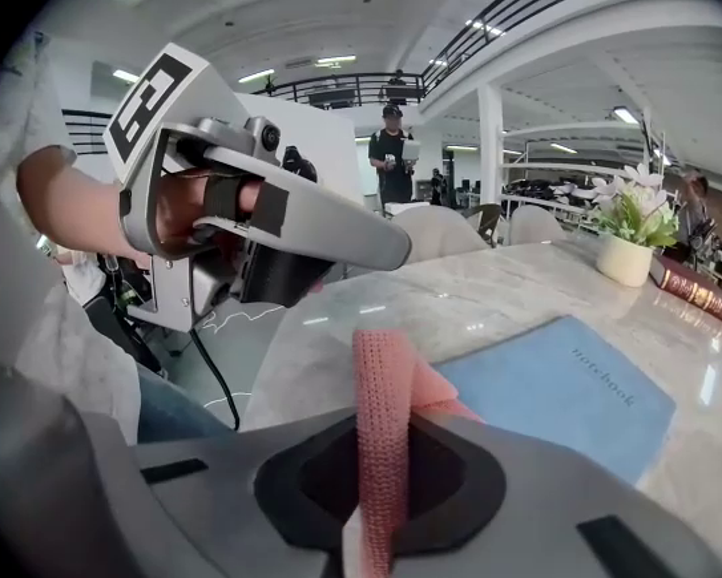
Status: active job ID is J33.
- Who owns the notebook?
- The photo doesn't show who owns it, so I can't tell.
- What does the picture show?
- A fisheye view of a bright indoor space shows a marble-look table with a blue notebook and a potted plant with pale flowers, a pink textured item at a gripper, another device worn on an arm, and people in the background.
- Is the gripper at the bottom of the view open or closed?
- Closed on something pink.
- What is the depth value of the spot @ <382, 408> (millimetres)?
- 71 mm
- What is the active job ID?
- The active job ID is J33.
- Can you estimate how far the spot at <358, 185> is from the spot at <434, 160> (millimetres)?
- 2444 mm
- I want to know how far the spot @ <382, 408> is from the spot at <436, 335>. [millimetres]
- 137 mm
